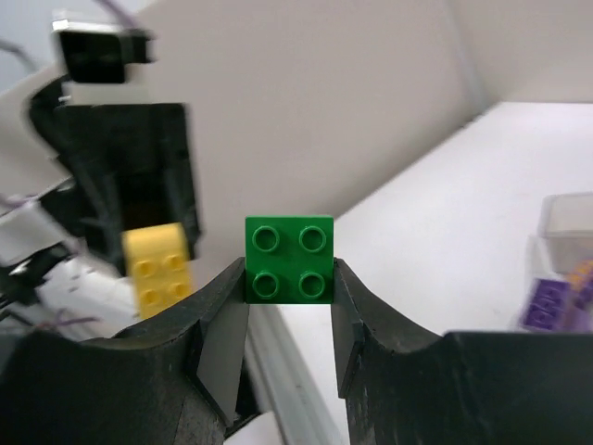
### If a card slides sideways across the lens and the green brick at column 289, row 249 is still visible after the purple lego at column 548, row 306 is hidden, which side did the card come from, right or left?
right

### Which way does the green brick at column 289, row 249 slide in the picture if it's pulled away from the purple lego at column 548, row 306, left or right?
left

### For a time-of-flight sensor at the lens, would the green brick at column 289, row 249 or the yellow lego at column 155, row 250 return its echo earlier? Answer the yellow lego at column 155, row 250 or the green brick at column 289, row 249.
the green brick

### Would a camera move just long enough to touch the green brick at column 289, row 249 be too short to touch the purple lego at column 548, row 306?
yes

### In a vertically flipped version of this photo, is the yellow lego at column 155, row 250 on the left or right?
left

